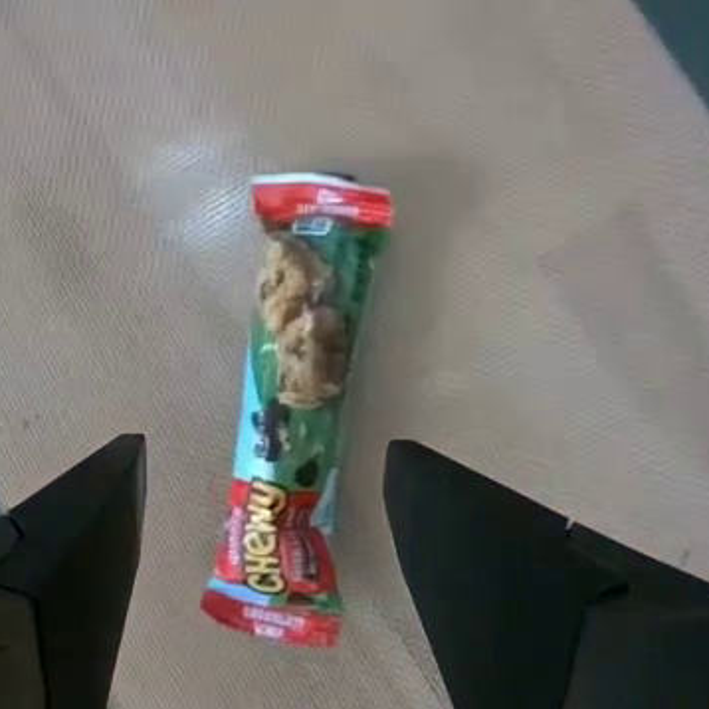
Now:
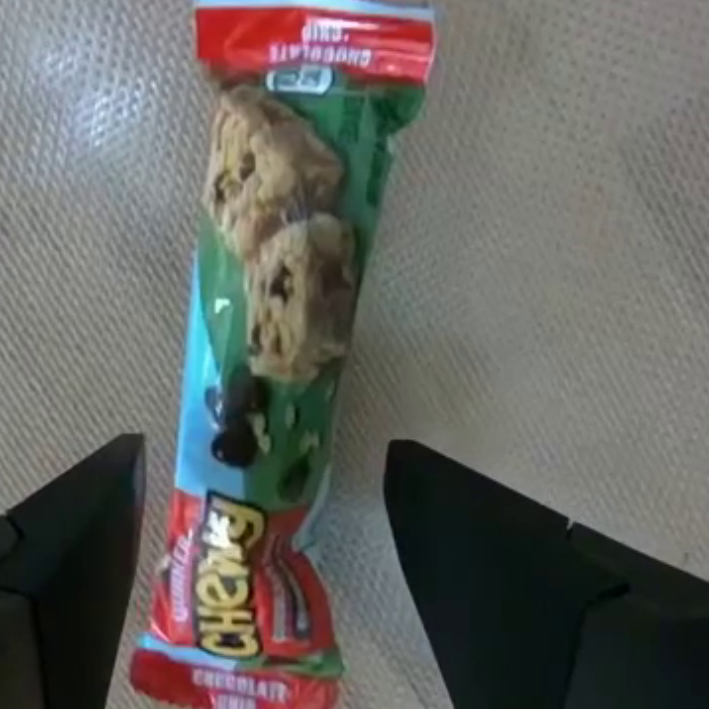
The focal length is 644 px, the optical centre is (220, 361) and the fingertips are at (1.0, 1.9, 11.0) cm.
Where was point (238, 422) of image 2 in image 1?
[270, 433]
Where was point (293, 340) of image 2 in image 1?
[305, 383]
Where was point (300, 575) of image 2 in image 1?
[311, 537]
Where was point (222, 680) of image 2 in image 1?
[262, 614]
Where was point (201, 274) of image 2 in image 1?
[252, 342]
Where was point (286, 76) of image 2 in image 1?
[304, 224]
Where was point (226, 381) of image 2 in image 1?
[265, 407]
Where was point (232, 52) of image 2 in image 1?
[272, 210]
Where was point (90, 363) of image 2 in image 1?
[189, 398]
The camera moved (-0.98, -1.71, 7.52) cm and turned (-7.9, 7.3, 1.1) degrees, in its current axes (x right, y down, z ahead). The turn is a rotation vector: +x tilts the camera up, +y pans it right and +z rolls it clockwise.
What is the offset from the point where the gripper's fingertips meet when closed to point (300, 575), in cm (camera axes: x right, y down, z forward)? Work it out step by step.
Match in image 1: (311, 537)
Lens distortion: small
Corrected for the turn = (311, 537) rotated by (7.9, -7.3, -1.1) degrees = (229, 442)
Shift in y = 442 − 575 = -133 px
Pixels from centre = 442 − 361 = 81 px
Depth = (focal length × move down − pixels from centre × move ahead) ÷ shift = (644 × (-1.71) − 81 × 7.52) ÷ (-133) = (-1101.24 − 609.12) ÷ (-133) = -1710.36 ÷ (-133) = 12.9 cm
Right of the camera = (x − centre x) × depth ÷ focal length = (300 − 220) × 12.9 ÷ 644 = 1.6 cm
Down from the camera = (y − centre y) × depth ÷ focal length = (575 − 361) × 12.9 ÷ 644 = 4.3 cm
Offset = (right, down, depth) − fingertips = (1.6, 4.3, 12.9) − (1.0, 1.9, 11.0) = (0.6, 2.4, 1.9) cm
Is that point where the fingertips would close? no
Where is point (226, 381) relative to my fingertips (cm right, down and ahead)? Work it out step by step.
Match in image 1: (265, 407)
Lens distortion: small
Corrected for the turn = (265, 407) rotated by (7.9, -7.3, -1.1) degrees = (183, 318)
Shift in y = 318 − 381 = -63 px
Pixels from centre = 318 − 361 = -43 px
Depth = (focal length × move down − pixels from centre × move ahead) ÷ shift = (644 × (-1.71) − (-43) × 7.52) ÷ (-63) = (-1101.24 − (-323.36)) ÷ (-63) = -777.88 ÷ (-63) = 12.3 cm
Right of the camera = (x − centre x) × depth ÷ focal length = (226 − 220) × 12.3 ÷ 644 = 0.1 cm
Down from the camera = (y − centre y) × depth ÷ focal length = (381 − 361) × 12.3 ÷ 644 = 0.4 cm
Offset = (right, down, depth) − fingertips = (0.1, 0.4, 12.3) − (1.0, 1.9, 11.0) = (-0.9, -1.5, 1.3) cm
Is that point where the fingertips would close? no
